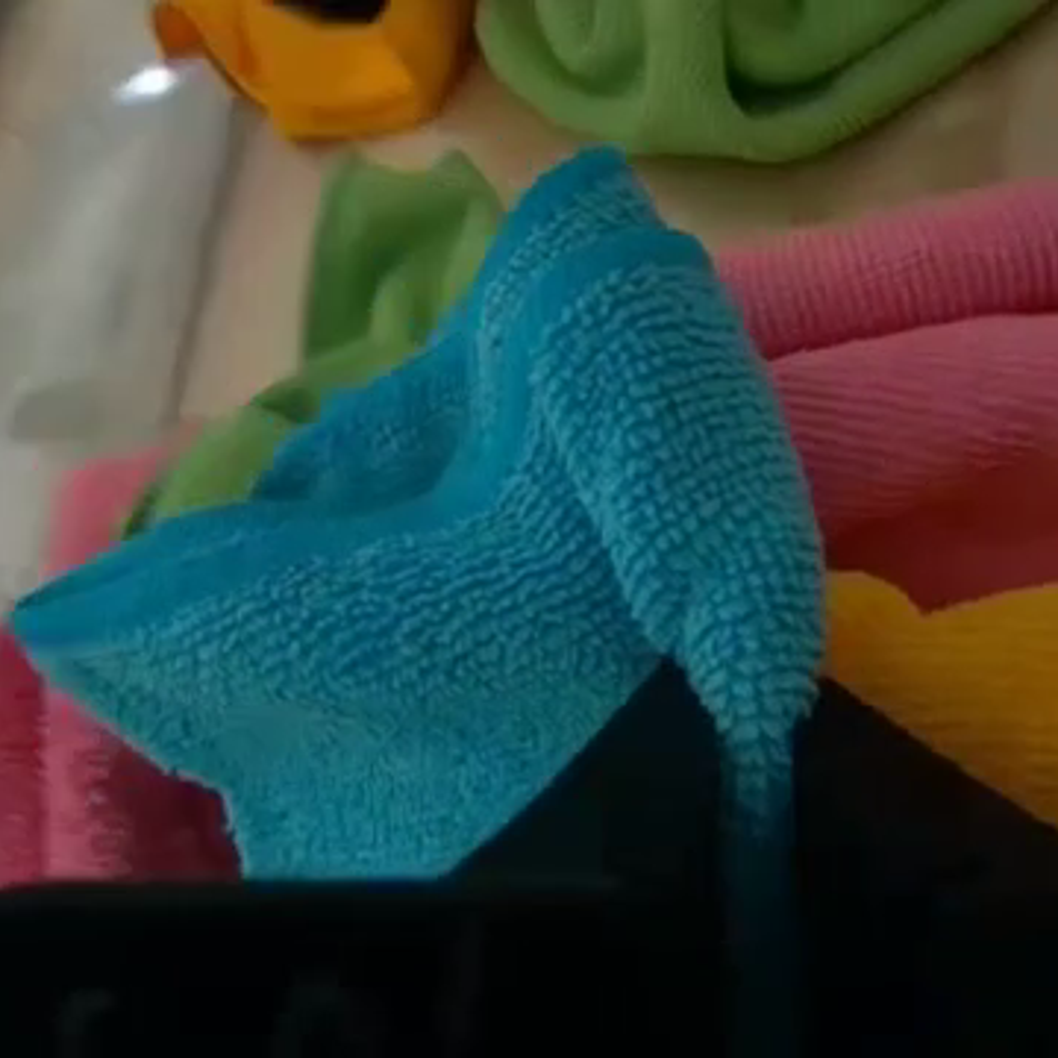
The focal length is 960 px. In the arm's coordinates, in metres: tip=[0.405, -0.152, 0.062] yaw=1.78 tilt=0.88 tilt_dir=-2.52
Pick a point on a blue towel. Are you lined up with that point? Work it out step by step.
Blue towel: pixel (456, 559)
Where the gripper would land, going straight down: (745, 703)
Offset right in the image ~ -0.026 m
Offset up in the image ~ 0.015 m
Image right, in the arm's axes = (cos(yaw), sin(yaw)) = (cos(1.78), sin(1.78)) = (-0.208, 0.978)
Image up, in the arm's axes = (-sin(yaw), cos(yaw)) = (-0.978, -0.208)
Move = offset right * image right + offset up * image up = -0.026 * (-0.208, 0.978) + 0.015 * (-0.978, -0.208) = (-0.009, -0.029) m
Target = tip + move = (0.405, -0.152) + (-0.009, -0.029) = (0.396, -0.181) m
Length of the move = sqrt((-0.009)**2 + (-0.029)**2) = 0.030 m
Lined up (within 0.02 m)? 0.030 >= 0.02, so no
